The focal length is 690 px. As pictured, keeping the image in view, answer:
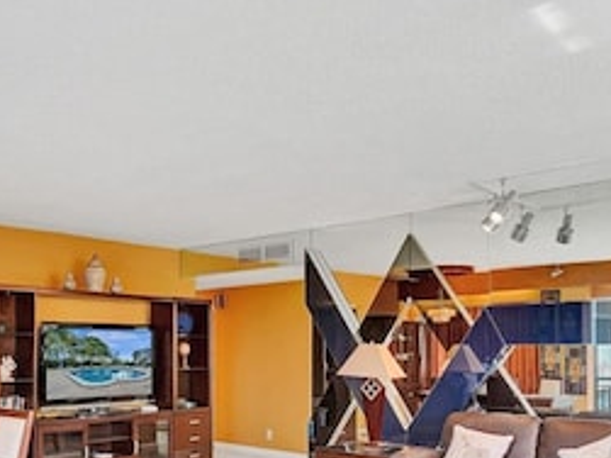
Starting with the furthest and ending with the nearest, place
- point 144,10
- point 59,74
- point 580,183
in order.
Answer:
point 580,183, point 59,74, point 144,10

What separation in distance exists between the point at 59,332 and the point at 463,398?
12.0ft

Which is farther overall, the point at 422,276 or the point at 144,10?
the point at 422,276

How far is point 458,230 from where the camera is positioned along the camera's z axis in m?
5.68

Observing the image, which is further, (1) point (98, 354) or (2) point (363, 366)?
(1) point (98, 354)

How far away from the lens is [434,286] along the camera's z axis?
5.82 metres

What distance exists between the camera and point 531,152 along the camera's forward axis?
420cm

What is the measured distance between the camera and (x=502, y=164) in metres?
4.45

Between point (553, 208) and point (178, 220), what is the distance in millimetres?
3063

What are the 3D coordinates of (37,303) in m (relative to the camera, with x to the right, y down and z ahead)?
(-2.47, 0.71, 6.28)

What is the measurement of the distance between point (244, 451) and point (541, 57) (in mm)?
6537

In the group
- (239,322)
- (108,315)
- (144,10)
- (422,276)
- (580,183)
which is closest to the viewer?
(144,10)

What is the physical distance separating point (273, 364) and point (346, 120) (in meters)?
5.13

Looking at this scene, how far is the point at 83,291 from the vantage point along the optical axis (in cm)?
635

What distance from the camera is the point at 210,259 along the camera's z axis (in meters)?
7.59

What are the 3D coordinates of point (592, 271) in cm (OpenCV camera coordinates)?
(204, 33, 501)

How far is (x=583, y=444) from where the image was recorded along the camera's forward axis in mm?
4161

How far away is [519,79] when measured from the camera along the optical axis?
3.12 m

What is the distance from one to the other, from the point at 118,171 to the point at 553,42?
2766 mm

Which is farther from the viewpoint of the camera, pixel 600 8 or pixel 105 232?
pixel 105 232

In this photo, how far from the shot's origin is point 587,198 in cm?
503

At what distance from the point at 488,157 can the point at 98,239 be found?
13.7ft

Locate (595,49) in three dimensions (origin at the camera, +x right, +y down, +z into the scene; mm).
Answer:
(1109, -661, 2844)
